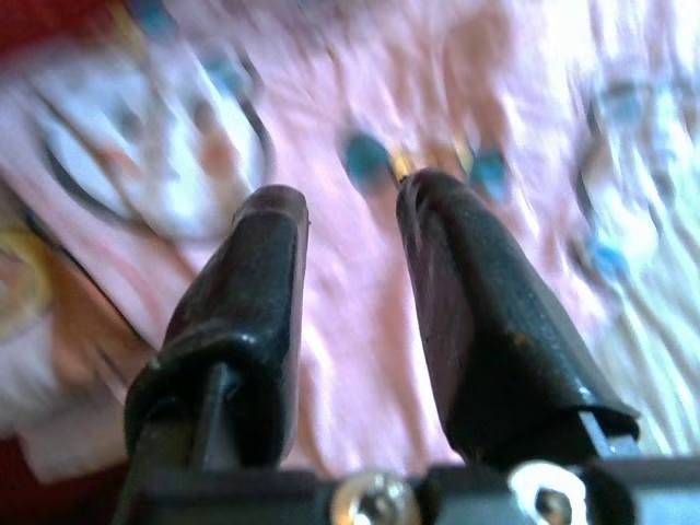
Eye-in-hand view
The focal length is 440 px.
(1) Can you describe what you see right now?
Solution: My two dark gripper fingers are pointing at a wrinkled pink cloth with blurry cartoon-like prints on it.
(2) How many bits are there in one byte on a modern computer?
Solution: Eight
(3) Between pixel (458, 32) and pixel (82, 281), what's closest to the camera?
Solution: pixel (82, 281)
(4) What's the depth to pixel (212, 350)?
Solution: 68 millimeters
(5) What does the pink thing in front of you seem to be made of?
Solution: Soft fabric
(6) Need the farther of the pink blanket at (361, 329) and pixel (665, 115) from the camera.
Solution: pixel (665, 115)
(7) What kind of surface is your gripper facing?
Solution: A wrinkled, patterned cloth
